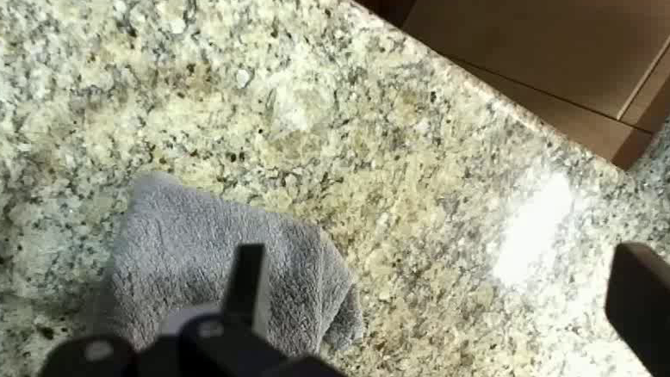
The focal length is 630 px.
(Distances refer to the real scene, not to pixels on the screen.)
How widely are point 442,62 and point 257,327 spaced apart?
15.44 inches

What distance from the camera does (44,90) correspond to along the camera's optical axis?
0.407m

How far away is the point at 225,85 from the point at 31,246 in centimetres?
17.6

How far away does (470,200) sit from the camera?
535 millimetres

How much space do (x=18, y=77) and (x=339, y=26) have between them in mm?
215

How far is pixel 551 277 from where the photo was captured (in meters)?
0.592

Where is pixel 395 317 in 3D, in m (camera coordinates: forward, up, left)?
(0.554, -0.114, -0.053)

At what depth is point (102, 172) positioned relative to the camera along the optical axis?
434mm

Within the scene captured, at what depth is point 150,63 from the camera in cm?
42.1

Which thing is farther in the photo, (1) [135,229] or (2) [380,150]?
(2) [380,150]

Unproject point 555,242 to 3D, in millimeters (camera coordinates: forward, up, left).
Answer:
(577, -49, -200)

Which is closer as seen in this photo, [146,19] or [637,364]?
[146,19]

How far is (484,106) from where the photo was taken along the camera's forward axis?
509mm

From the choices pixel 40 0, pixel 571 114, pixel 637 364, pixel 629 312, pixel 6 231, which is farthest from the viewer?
pixel 571 114

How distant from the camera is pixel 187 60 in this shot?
42.7cm

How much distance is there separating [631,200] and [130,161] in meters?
0.443

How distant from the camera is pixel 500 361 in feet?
2.008

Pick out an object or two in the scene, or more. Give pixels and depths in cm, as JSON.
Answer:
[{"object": "counter", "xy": [320, 112], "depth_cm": 46.8}]
